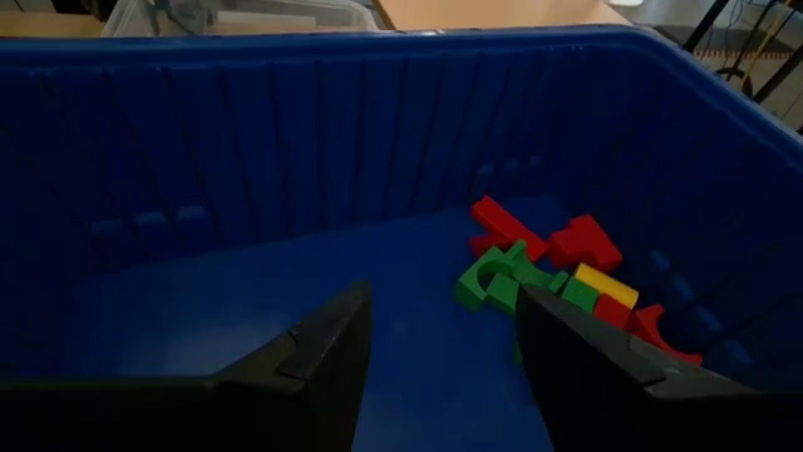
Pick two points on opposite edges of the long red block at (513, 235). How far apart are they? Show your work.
Actual size ≈ 8.9 cm
Edge pixels: (475, 204), (539, 256)
Apparent size = √((539 - 475)² + (256 - 204)²) = 82 px
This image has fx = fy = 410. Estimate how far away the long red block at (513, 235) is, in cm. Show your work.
Distance = focal length · actual size / apparent size = 410 · 8.9 / 82 = 44.5 cm
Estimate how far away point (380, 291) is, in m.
0.390
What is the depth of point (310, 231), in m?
0.410
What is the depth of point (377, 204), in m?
0.411
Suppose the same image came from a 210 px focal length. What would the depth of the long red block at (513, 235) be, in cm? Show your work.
Distance = focal length · actual size / apparent size = 210 · 8.9 / 82 = 22.8 cm
